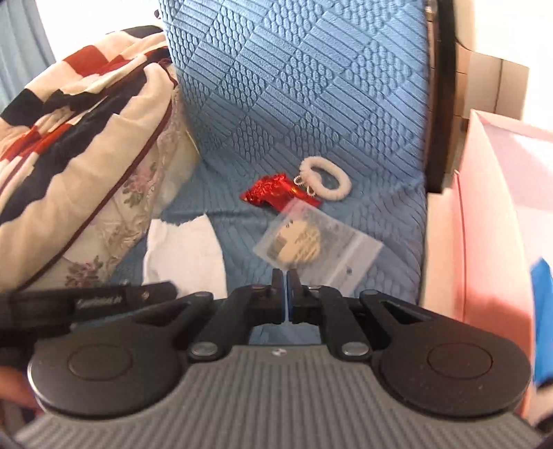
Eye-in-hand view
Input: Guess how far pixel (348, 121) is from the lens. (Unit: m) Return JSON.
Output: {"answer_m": 0.300}
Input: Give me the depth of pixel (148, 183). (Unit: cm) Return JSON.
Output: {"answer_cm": 34.6}
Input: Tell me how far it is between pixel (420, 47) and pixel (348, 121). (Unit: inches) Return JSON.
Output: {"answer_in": 5.2}
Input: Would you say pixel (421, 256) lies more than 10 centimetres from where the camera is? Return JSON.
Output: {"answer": true}
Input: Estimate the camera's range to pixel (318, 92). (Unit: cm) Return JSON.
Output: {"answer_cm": 29.2}
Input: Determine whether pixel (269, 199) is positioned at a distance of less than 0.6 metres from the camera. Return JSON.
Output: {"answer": true}
